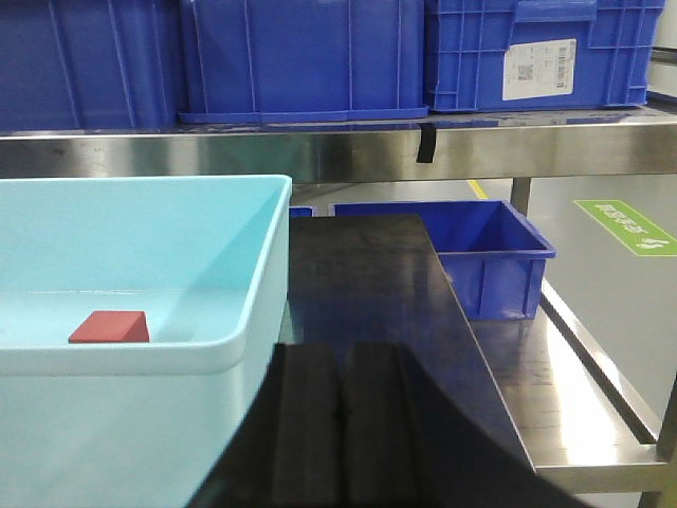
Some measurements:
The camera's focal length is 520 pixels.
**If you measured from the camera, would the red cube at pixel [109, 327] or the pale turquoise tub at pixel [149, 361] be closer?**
pale turquoise tub

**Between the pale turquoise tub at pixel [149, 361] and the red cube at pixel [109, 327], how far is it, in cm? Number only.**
14.3

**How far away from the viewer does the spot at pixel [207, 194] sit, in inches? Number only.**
16.6

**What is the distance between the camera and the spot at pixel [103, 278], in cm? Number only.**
44.8

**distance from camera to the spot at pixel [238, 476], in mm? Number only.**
76

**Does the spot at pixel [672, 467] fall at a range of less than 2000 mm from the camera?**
Yes

